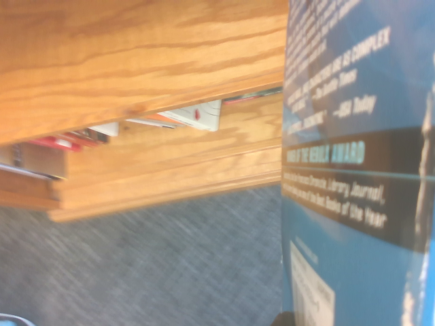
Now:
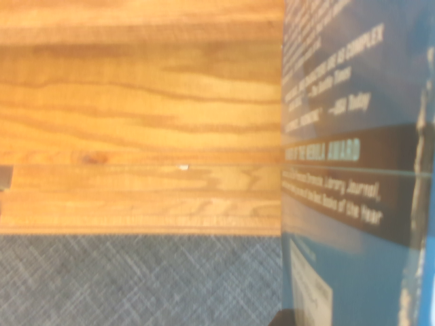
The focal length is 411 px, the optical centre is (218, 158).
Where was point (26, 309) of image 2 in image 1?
[99, 283]
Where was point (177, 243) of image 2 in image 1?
[220, 202]
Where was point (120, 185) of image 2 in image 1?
[160, 156]
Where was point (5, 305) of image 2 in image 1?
[80, 283]
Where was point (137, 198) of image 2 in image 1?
[177, 165]
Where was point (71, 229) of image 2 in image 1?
[125, 203]
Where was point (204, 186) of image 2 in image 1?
[234, 142]
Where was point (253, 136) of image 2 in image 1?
[263, 63]
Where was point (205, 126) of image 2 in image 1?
[221, 64]
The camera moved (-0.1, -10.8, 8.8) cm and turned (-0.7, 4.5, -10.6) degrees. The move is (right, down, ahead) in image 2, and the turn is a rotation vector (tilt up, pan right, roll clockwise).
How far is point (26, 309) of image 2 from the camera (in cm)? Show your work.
Same point in image 1: (99, 283)
Lens distortion: small
With the camera's turn undone = (99, 283) rotated by (0.7, -4.5, 10.6) degrees = (42, 253)
Disparity in y = 253 - 309 = -56 px
Pixels from centre = 253 - 158 = 95 px
Depth = (focal length * move down - pixels from centre * move ahead) / disparity = (411 * (-10.8) - 95 * 8.8) / (-56) = (-4438.8 - 836) / (-56) = -5274.8 / (-56) = 94.2 cm
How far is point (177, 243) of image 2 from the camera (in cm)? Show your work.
Same point in image 1: (220, 202)
Lens distortion: small
With the camera's turn undone = (220, 202) rotated by (0.7, -4.5, 10.6) degrees = (180, 194)
Disparity in y = 194 - 243 = -49 px
Pixels from centre = 194 - 158 = 36 px
Depth = (focal length * move down - pixels from centre * move ahead) / disparity = (411 * (-10.8) - 36 * 8.8) / (-49) = (-4438.8 - 316.8) / (-49) = -4755.6 / (-49) = 97.1 cm
